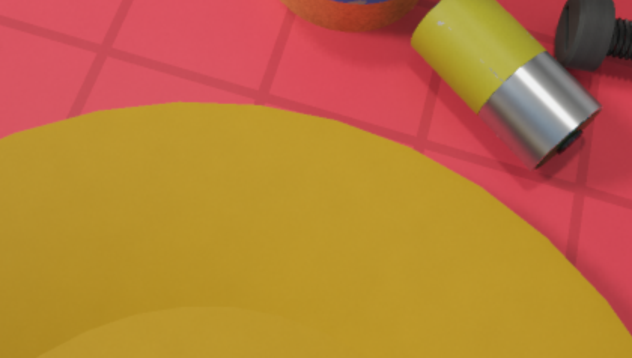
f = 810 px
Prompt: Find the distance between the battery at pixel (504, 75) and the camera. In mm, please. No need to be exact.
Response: 212 millimeters

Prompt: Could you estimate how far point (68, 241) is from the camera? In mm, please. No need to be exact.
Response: 198 millimeters

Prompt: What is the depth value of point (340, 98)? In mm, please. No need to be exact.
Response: 232 millimeters

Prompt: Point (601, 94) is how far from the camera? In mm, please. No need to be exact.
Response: 241 millimeters

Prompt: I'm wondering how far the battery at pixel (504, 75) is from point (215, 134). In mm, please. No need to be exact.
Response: 77 millimeters

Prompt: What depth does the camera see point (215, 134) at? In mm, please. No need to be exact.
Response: 208 millimeters

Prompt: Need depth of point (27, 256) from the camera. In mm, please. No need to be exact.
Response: 196 millimeters

